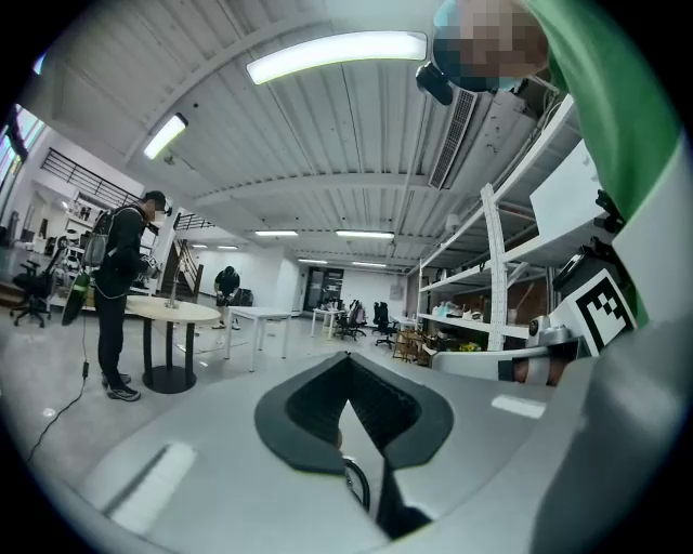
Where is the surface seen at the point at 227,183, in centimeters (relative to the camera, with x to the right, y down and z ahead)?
(-225.9, -174.8, 252.7)

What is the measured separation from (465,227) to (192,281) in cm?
759.6

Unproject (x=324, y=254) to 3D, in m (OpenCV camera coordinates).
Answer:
(-0.744, -0.684, 5.995)

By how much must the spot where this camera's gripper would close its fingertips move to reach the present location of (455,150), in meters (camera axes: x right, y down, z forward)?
(1.081, -1.256, 1.075)

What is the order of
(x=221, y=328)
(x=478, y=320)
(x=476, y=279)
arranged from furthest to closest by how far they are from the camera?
1. (x=221, y=328)
2. (x=476, y=279)
3. (x=478, y=320)

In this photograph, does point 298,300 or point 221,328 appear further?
point 298,300

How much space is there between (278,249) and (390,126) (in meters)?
4.862

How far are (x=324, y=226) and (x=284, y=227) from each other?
1.251 m

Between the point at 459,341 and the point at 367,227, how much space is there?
3.093 meters

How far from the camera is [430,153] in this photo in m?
1.600

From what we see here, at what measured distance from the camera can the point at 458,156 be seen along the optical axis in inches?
51.24

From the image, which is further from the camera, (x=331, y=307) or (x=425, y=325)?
(x=331, y=307)

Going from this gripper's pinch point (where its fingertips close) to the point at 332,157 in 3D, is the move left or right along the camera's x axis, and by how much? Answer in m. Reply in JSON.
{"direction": "left", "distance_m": 0.161}

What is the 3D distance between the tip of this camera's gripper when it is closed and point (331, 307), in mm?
4934

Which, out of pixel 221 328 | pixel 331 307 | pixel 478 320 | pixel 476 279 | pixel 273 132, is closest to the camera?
pixel 478 320

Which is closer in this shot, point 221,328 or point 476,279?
point 476,279

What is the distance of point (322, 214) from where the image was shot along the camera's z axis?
140.43 inches

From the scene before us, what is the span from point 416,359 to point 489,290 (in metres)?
1.669

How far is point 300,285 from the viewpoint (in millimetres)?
6264

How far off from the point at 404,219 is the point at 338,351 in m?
3.187

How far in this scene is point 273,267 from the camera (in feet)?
17.272

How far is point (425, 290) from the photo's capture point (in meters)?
2.434

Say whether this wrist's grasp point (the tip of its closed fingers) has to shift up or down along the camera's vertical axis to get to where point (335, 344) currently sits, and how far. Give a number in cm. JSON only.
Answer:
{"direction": "down", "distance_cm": 170.1}

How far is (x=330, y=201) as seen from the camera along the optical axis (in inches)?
118.90

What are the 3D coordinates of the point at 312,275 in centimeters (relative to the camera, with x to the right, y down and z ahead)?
(-122.9, 8.8, 618.6)

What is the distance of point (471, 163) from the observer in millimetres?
1239

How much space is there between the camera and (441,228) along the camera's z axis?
333.7 cm
